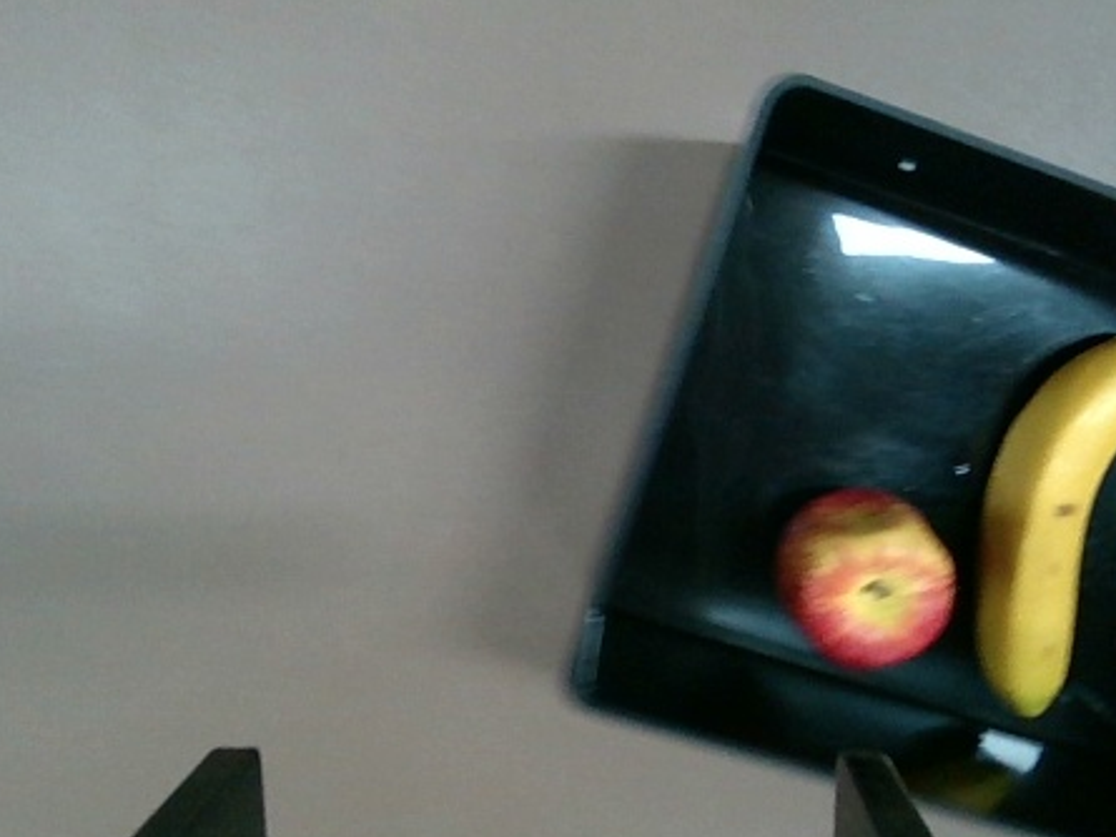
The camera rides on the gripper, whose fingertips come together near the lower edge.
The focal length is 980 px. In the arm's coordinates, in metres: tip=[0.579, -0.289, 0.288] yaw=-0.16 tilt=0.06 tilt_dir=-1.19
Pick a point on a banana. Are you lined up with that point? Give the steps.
Banana: pixel (1094, 402)
Where the gripper would land: (568, 482)
Gap right in the picture ≈ 0.226 m
Gap up in the picture ≈ 0.036 m
Picture right, in the arm's axes = (cos(yaw), sin(yaw)) = (cos(-0.16), sin(-0.16)) = (0.987, -0.159)
Picture up, in the arm's axes = (-sin(yaw), cos(yaw)) = (0.159, 0.987)
Move = gap right × picture right + gap up × picture up = 0.226 × (0.987, -0.159) + 0.036 × (0.159, 0.987) = (0.229, 0.000) m
Goal = tip + move = (0.579, -0.289) + (0.229, 0.000) = (0.808, -0.289) m
Distance to move = √(0.229² + 0.000²) = 0.229 m
Lined up (within 0.02 m)? 0.229 ≥ 0.02, so no
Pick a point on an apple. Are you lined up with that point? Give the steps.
Apple: pixel (861, 562)
Where the gripper would land: (568, 482)
Gap right in the picture ≈ 0.121 m
Gap up in the picture ≈ -0.025 m
Picture right, in the arm's axes = (cos(yaw), sin(yaw)) = (cos(-0.16), sin(-0.16)) = (0.987, -0.159)
Picture up, in the arm's axes = (-sin(yaw), cos(yaw)) = (0.159, 0.987)
Move = gap right × picture right + gap up × picture up = 0.121 × (0.987, -0.159) + (-0.025) × (0.159, 0.987) = (0.115, -0.044) m
Goal = tip + move = (0.579, -0.289) + (0.115, -0.044) = (0.694, -0.333) m
Distance to move = √(0.115² + (-0.044)²) = 0.123 m
Lined up (within 0.02 m)? 0.123 ≥ 0.02, so no
